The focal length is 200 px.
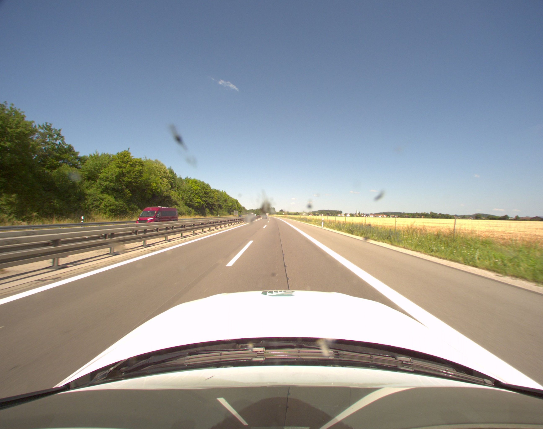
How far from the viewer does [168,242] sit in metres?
11.6

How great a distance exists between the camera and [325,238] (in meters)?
12.6

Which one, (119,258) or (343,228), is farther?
(343,228)

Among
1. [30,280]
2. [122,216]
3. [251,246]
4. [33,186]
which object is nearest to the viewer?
[30,280]

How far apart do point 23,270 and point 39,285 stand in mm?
1744

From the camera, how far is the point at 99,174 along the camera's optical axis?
2900cm

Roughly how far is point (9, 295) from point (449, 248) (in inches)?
496

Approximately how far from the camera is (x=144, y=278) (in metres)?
5.01

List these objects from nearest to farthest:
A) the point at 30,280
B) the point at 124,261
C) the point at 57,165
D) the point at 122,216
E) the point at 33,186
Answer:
the point at 30,280, the point at 124,261, the point at 33,186, the point at 57,165, the point at 122,216

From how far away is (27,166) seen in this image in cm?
2164

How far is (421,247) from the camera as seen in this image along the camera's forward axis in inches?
344

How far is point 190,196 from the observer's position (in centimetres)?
5924

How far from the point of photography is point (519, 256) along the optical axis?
6.25 m

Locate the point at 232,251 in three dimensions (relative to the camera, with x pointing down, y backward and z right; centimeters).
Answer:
(159, -868, -181)

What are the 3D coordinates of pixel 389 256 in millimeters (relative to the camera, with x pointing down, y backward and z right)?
(1482, -7053, 3954)

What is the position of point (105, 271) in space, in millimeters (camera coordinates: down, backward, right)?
(1618, -5709, -4774)

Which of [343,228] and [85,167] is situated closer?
[343,228]

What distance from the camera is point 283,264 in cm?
616

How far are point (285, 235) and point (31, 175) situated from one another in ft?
86.2

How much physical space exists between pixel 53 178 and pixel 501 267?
122 ft

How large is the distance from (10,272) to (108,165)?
35404mm

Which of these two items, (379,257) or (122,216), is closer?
(379,257)

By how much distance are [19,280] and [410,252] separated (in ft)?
39.2
